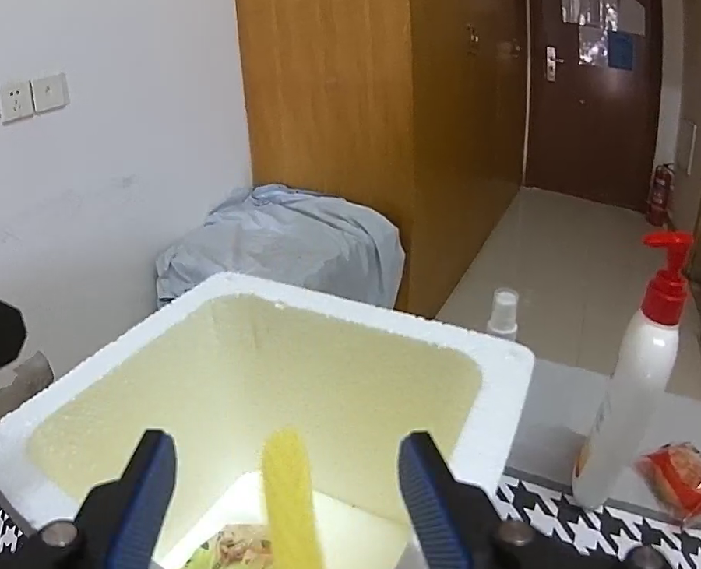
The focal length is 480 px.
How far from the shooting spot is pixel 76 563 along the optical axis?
2.43 inches

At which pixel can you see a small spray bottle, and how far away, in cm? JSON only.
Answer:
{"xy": [505, 317], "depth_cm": 31.4}

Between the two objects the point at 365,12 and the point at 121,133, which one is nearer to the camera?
the point at 121,133

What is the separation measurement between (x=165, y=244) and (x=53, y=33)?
0.703 meters

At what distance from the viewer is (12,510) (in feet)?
0.395

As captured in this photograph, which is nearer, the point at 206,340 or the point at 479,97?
the point at 206,340

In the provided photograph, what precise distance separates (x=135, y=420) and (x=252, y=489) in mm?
127

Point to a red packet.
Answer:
(689, 480)

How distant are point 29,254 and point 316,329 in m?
1.017

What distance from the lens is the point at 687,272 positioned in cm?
226.6

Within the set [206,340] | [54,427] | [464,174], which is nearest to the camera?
[54,427]

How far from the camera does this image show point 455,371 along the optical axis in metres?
0.205

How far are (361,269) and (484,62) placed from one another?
1.293 metres

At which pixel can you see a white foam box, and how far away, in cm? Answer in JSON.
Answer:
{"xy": [253, 292], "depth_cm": 25.0}

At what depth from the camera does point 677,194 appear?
2.726 meters

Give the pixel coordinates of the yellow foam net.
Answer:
(297,533)

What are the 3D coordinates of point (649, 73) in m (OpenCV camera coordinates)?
(2.226, -1.549, 2.737)

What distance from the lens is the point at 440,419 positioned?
8.58 inches

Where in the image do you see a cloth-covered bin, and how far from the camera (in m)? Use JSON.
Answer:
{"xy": [285, 239], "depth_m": 1.312}

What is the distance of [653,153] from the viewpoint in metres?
2.980

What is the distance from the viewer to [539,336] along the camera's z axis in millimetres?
1809

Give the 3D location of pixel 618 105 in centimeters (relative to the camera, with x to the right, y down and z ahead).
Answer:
(202.5, -133.6, 296.6)
